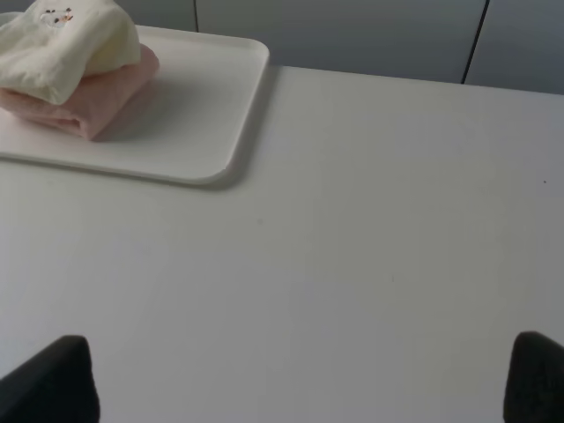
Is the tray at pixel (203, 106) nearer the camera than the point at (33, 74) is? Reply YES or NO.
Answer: NO
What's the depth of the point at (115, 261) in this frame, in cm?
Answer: I'd say 42.3 centimetres.
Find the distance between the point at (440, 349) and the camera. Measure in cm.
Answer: Close to 39.3 centimetres.
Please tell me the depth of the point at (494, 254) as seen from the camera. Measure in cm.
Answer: That's 44.8 centimetres.
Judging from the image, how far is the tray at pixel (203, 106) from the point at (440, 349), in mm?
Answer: Straight line: 323 millimetres.
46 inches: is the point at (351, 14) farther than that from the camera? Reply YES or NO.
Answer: NO
